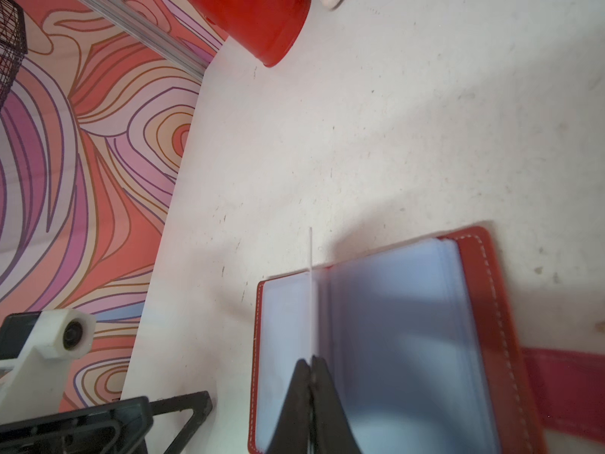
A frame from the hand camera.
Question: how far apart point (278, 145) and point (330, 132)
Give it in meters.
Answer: 0.074 meters

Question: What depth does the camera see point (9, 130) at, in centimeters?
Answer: 45.2 centimeters

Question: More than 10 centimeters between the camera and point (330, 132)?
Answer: yes

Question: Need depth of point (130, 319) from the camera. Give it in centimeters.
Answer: 53.1 centimeters

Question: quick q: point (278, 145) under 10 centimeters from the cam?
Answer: no

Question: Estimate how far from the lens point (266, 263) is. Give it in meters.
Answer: 0.216 meters

